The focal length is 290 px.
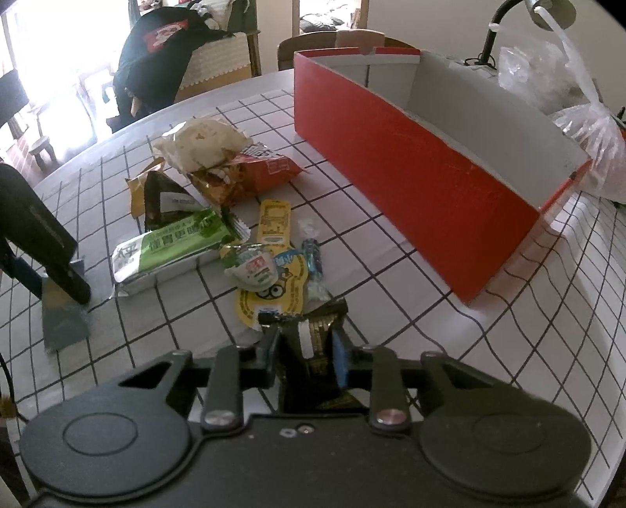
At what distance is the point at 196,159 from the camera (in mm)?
213

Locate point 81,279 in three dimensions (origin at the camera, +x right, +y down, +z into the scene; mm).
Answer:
(-173, 11, 175)

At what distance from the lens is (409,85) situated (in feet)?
1.152

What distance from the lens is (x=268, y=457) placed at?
4.5 centimetres

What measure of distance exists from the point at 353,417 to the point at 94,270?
0.862ft

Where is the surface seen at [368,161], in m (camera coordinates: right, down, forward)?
(0.052, -0.089, 0.234)

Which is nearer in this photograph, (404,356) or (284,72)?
(404,356)

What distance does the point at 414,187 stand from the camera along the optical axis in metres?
0.197

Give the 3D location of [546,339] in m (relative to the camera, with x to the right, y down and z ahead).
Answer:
(0.207, 0.064, 0.184)

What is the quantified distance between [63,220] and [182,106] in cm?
26.9

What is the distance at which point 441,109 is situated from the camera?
1.104ft

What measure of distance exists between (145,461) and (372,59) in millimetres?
399

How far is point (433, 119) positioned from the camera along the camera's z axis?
0.357 metres

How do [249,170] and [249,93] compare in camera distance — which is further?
[249,93]

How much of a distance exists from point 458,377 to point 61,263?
0.740ft

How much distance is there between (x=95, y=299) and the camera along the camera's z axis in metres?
0.200

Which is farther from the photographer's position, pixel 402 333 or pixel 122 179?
pixel 122 179

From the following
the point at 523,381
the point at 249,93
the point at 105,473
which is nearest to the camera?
the point at 105,473

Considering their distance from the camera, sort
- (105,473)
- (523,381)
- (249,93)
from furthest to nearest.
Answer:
(249,93), (523,381), (105,473)

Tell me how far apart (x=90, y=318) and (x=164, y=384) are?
0.190m

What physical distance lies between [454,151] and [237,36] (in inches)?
75.80

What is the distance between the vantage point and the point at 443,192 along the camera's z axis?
0.171m

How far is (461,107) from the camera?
308 mm
